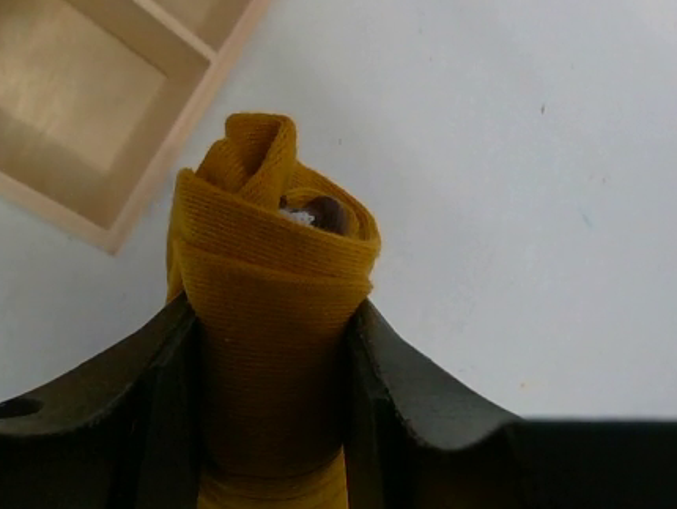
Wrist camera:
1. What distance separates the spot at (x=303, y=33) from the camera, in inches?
11.4 inches, roughly.
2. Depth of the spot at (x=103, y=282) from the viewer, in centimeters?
Its depth is about 26.0 centimeters.
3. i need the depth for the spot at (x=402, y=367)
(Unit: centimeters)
Roughly 9.6 centimeters from the viewpoint.
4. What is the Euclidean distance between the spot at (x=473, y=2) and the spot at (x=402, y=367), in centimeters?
Around 30.0 centimeters.
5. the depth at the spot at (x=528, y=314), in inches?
Somewhere near 16.3 inches.
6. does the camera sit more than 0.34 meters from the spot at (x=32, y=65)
Nope.
